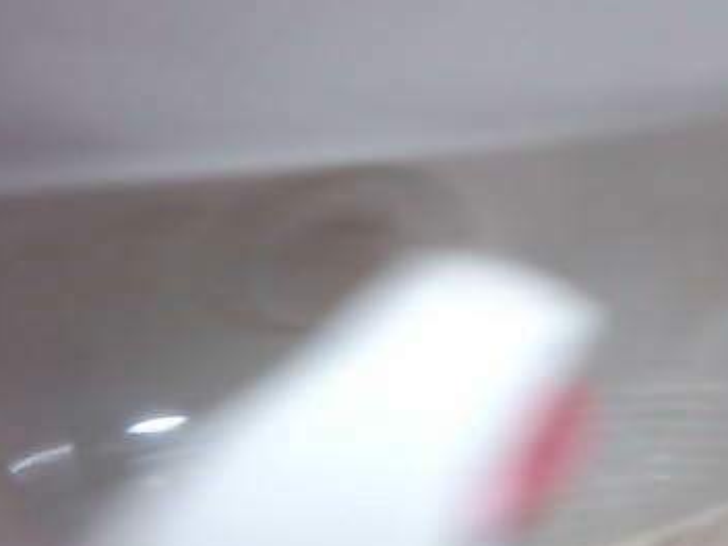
1. Nearer to camera: pixel (x=638, y=367), or pixel (x=656, y=487)?
Pixel (x=638, y=367)
2. When you look at this photo, can you tell me which of the two, pixel (x=683, y=247) or pixel (x=631, y=429), is positioned farther away from the camera that took it?
Pixel (x=631, y=429)
3. Pixel (x=567, y=518) is further than pixel (x=704, y=116) by how much?
11.8 centimeters
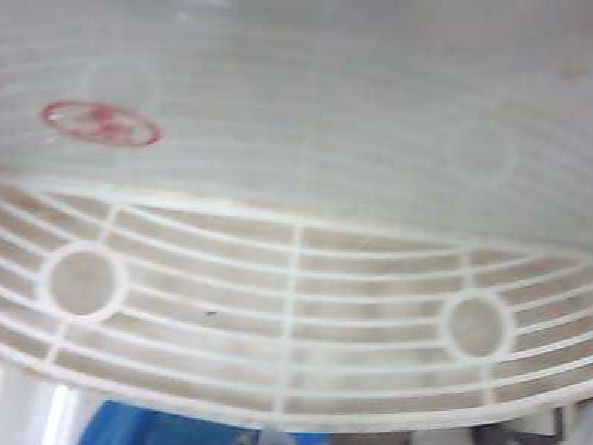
4. Nearer to camera: pixel (x=502, y=21), or pixel (x=382, y=298)?
Pixel (x=502, y=21)
5. When you look at this photo, can you tell me which of the two, pixel (x=343, y=101) or pixel (x=132, y=268), is positioned farther away from the camera that took it?
Pixel (x=132, y=268)
